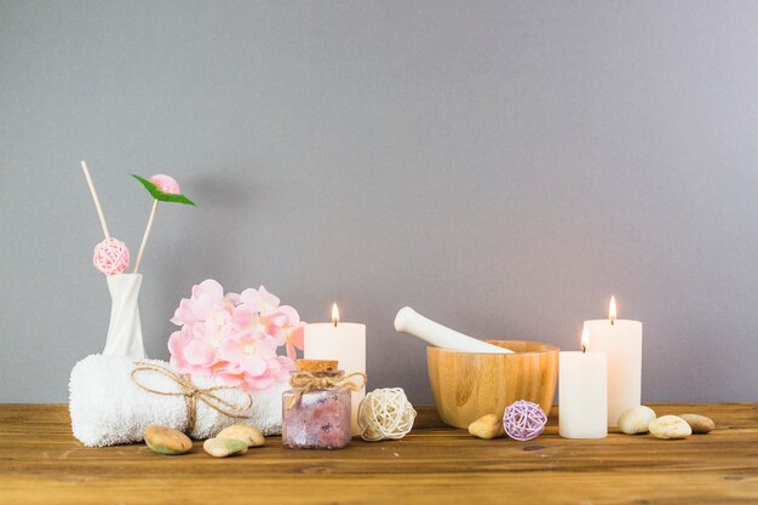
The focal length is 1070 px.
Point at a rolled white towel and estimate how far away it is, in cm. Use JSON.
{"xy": [142, 408], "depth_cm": 105.3}
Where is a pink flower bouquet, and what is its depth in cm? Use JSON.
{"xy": [235, 337], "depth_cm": 109.0}
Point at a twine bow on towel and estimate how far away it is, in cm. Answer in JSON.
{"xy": [193, 394], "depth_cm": 107.2}
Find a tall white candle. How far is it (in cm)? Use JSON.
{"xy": [339, 350], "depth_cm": 108.9}
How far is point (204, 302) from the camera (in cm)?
110.9
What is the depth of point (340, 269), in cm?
127.3
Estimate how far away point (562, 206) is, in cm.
128.3
